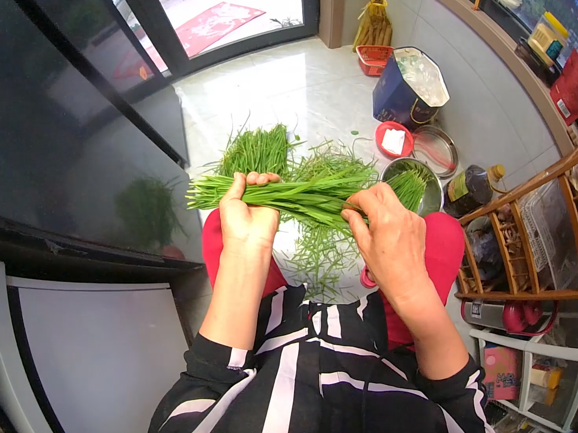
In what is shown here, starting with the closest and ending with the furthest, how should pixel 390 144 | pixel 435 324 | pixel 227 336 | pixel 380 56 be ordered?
pixel 435 324 < pixel 227 336 < pixel 390 144 < pixel 380 56

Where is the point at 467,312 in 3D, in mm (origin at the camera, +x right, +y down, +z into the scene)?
(749, 399, 745)

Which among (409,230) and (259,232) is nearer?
(409,230)

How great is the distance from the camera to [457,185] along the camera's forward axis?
2.499 feet

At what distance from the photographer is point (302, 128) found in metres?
1.024

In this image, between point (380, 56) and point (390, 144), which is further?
point (380, 56)

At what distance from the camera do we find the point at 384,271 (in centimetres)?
23.4

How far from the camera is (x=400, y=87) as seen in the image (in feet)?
2.550

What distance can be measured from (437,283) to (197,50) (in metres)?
1.719

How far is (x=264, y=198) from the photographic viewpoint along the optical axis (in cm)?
31.5

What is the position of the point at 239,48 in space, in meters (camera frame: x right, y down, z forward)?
(-0.269, -0.959, 1.117)

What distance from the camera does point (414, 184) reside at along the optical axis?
2.841 feet

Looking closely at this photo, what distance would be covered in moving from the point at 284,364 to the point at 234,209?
0.224 metres

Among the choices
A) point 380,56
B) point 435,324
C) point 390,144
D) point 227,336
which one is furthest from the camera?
point 380,56

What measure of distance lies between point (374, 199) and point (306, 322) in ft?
0.966

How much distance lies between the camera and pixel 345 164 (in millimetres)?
959

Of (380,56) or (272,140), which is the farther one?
(380,56)

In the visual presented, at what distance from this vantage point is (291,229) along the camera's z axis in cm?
91.1

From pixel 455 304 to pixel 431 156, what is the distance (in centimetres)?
67.3

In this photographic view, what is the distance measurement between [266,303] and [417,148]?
36.87 inches

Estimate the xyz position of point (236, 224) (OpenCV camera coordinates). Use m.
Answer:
(-0.062, 0.010, 0.284)

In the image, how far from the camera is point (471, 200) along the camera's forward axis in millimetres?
735

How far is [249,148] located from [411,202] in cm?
67.6
